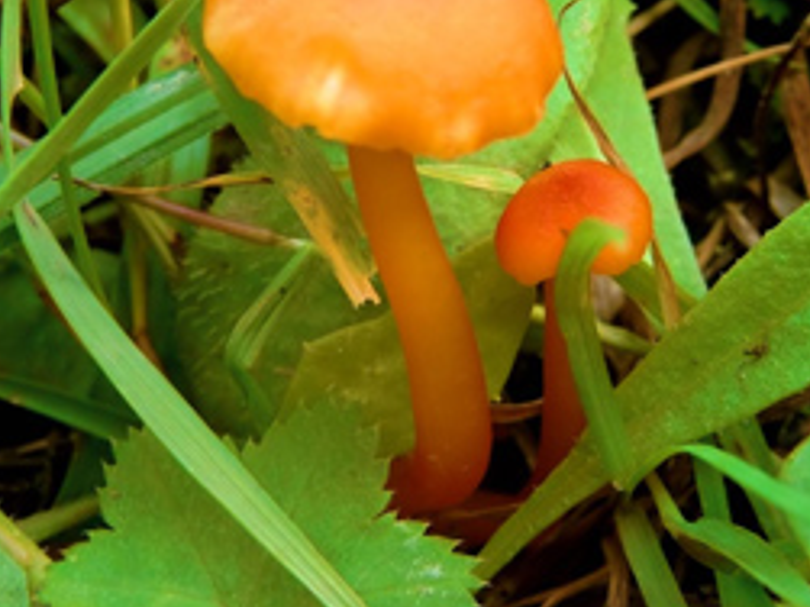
[request] Given 10 centimeters, is the orange mushroom at <392, 95> nearer the camera than that? Reply YES or NO.
[reply] NO
[request] How far off is the clover-like leaf at <253, 592> from whoever took this picture? Tell me briefly.
[reply] Around 18.0 centimeters.
[request] What is the distance between the clover-like leaf at <253, 592> and the orange mushroom at <392, 95>, measured point to point? Tell me briefly.
[reply] About 4.7 centimeters, straight-line.
[request] Report the depth value at pixel <411, 563>. Answer in a sentence.
[reply] It's roughly 18.0 centimeters from the lens.
